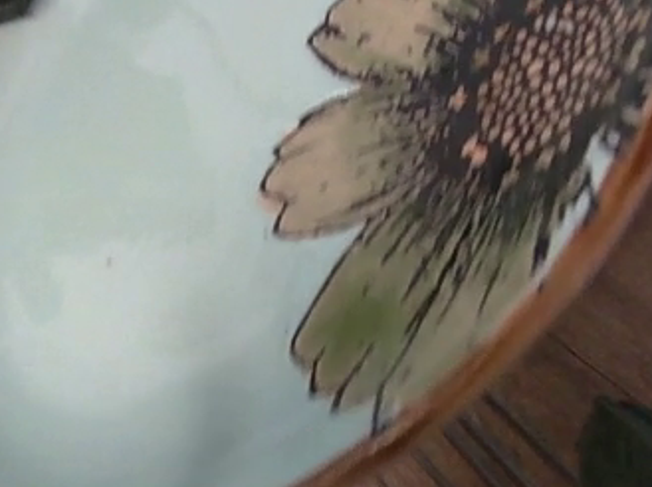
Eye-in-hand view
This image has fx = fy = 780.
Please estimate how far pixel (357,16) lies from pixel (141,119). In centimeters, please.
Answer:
6.7 cm
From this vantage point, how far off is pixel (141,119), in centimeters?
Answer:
18.4 cm
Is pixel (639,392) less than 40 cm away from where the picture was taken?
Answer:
Yes
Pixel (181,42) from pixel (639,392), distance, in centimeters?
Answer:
20.6 cm
